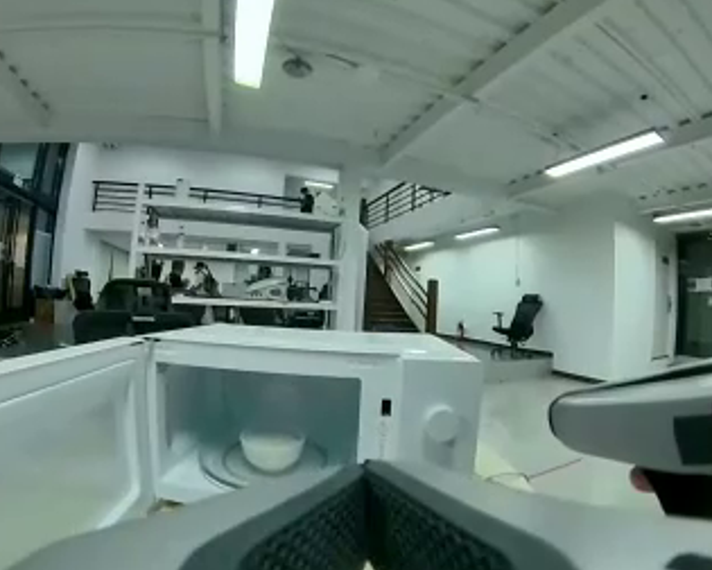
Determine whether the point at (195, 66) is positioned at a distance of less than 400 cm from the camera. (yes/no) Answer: Yes.
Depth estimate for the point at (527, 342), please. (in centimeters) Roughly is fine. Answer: 519 cm.
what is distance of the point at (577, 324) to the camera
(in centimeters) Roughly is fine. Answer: 451 cm.
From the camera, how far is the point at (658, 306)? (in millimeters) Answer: 4516 mm.
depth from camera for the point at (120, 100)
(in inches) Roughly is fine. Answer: 106 in.
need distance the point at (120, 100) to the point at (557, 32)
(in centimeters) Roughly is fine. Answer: 364 cm.
